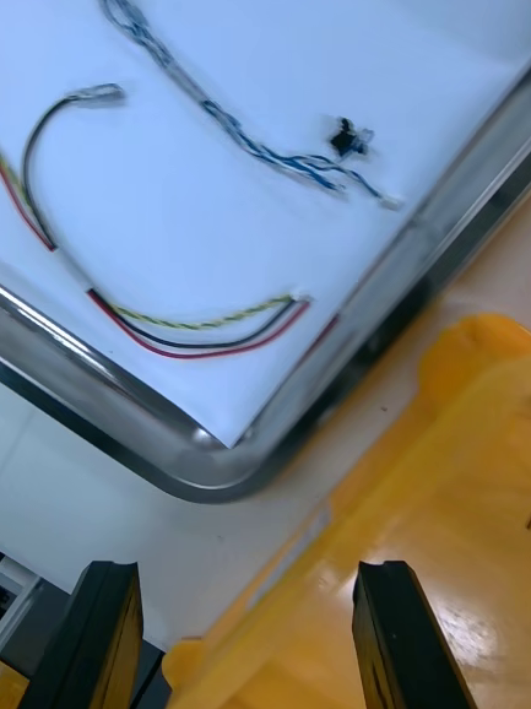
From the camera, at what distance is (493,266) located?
0.654 feet

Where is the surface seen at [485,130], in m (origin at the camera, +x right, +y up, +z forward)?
(0.083, 0.085, 0.182)

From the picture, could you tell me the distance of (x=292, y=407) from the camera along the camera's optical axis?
0.710ft

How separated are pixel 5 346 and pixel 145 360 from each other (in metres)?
0.063

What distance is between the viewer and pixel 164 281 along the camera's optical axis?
0.217m

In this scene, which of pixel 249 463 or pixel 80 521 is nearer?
pixel 249 463

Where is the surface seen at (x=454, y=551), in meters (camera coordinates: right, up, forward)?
(0.095, -0.099, 0.249)

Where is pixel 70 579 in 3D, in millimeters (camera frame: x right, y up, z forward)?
(-120, -138, 295)

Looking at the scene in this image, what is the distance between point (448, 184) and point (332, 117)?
0.171ft

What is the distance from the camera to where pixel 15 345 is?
0.219 meters

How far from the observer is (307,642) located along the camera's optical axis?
0.928 feet

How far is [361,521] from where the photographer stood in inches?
6.69

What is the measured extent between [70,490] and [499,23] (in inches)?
11.44

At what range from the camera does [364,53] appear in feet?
0.580

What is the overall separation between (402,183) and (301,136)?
0.044 metres

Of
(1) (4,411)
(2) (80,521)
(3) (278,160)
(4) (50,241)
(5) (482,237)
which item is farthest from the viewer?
(2) (80,521)

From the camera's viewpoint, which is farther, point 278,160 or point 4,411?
point 4,411

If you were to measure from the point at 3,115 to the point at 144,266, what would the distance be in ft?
0.283

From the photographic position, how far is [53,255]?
218 mm

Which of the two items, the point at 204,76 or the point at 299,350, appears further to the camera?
the point at 299,350

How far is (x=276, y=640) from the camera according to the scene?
0.196m

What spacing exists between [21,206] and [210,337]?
0.340ft

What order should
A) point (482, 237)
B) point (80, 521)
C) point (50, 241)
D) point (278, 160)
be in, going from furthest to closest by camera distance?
point (80, 521) → point (50, 241) → point (278, 160) → point (482, 237)
